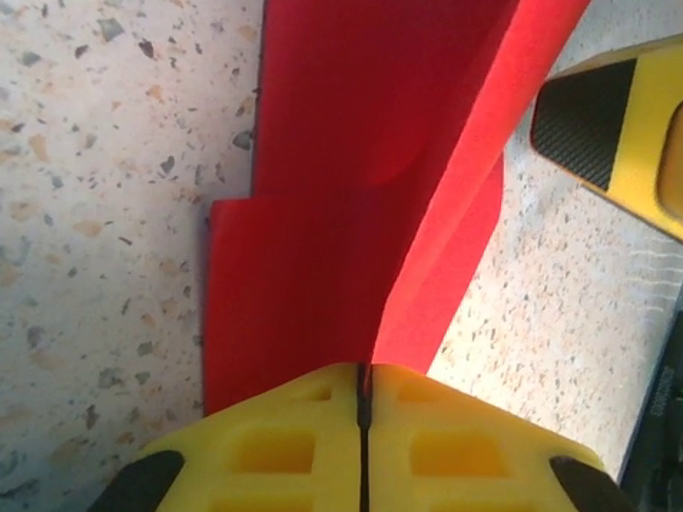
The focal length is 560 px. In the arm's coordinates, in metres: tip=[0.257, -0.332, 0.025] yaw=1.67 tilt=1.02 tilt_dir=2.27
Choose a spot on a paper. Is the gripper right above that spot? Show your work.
Paper: pixel (387, 60)
Where the gripper would land: (300, 375)
Gap right in the picture ≈ 0.004 m
Gap up in the picture ≈ 0.057 m
Picture right, in the arm's axes = (cos(yaw), sin(yaw)) = (cos(1.67), sin(1.67)) = (-0.099, 0.995)
Picture up, in the arm's axes = (-sin(yaw), cos(yaw)) = (-0.995, -0.099)
Move = gap right × picture right + gap up × picture up = 0.004 × (-0.099, 0.995) + 0.057 × (-0.995, -0.099) = (-0.057, -0.002) m
New position = tip + move = (0.257, -0.332) + (-0.057, -0.002) = (0.200, -0.334) m
Distance to move = √((-0.057)² + (-0.002)²) = 0.057 m
Lined up (within 0.02 m)? 0.057 ≥ 0.02, so no
